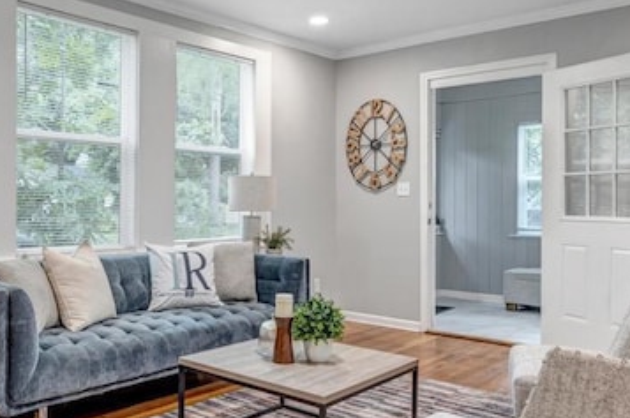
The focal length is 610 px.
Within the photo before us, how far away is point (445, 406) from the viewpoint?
138 inches

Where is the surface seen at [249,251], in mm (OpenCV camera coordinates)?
(-458, 291, 4183)

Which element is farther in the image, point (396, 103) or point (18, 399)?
point (396, 103)

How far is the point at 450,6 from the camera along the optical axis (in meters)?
4.69

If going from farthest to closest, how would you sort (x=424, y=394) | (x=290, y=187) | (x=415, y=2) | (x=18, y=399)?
(x=290, y=187)
(x=415, y=2)
(x=424, y=394)
(x=18, y=399)

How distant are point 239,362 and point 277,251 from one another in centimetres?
221

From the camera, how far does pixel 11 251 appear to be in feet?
10.8

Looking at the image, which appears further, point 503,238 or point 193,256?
point 503,238

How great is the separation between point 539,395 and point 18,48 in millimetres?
3359

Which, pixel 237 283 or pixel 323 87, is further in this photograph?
pixel 323 87

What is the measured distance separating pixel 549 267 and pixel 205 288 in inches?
98.4

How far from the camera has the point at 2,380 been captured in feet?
7.92

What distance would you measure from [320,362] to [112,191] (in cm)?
205

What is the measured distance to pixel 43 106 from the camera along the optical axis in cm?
356

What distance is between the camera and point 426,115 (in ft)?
18.0

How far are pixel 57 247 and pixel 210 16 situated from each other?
2131 mm

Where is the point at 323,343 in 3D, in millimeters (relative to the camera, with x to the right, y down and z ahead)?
(27, 574, 2656)

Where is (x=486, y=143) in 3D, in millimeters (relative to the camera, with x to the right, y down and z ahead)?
(1926, -754, 7514)

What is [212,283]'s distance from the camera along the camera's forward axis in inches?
153

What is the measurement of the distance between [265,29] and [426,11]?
1.25m

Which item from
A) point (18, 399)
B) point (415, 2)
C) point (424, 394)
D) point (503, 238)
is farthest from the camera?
point (503, 238)

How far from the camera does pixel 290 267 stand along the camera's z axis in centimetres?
411

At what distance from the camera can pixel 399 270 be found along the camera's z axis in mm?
5604
